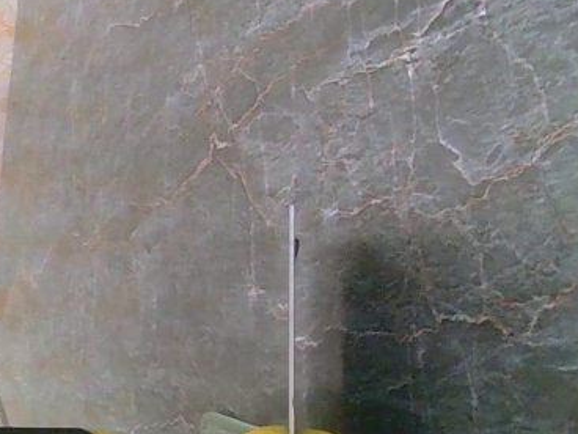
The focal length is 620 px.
**Question:** Tell me if the surface at 457,236 is farther away than the surface at 41,279.
**Answer:** no

**Question:** Give me the depth of the surface at 423,299. Say it as you would aloud.
**Answer:** one hundred fifteen millimetres

**Question:** how far away is the surface at 470,370 from the camera in this shot
Say it as you would aloud.
**Answer:** one hundred four millimetres

**Question:** So how far away from us is the surface at 148,313 in this picture? Say it as you would aloud.
**Answer:** two hundred thirty-two millimetres

**Question:** Let me know whether the surface at 132,227 is farther from the camera than 200 millimetres.
**Answer:** yes

**Question:** Distance, the surface at 457,236 to the surface at 470,370? Say it as you would aloud.
**Answer:** twenty-three millimetres

**Question:** At what distance from the camera does the surface at 277,260 appear? Say it as you would aloud.
**Answer:** one hundred fifty-eight millimetres

**Question:** Length of the straight line joining the surface at 277,260 and the surface at 423,299? Say it as you would aloud.
**Answer:** fifty-two millimetres

